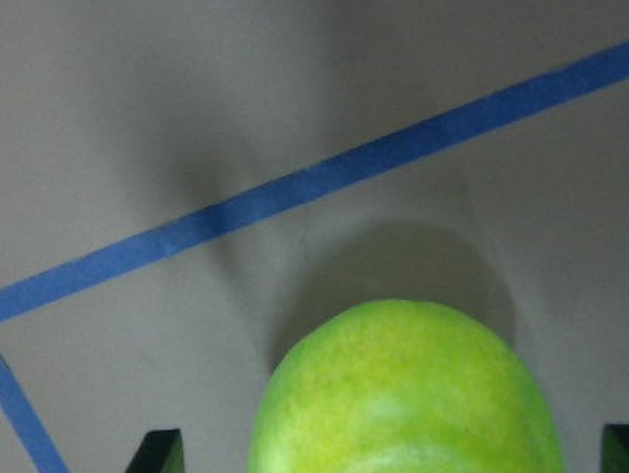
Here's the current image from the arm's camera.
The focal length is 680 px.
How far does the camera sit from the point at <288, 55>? Approximately 181 mm
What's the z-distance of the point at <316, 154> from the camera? Approximately 189 mm
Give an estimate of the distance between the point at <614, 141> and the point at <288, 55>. Approximately 91 mm
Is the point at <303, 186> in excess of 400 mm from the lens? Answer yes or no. No
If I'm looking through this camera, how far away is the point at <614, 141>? Approximately 183 mm
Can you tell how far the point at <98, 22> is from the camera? Approximately 181 mm
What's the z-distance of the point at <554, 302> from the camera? Approximately 198 mm
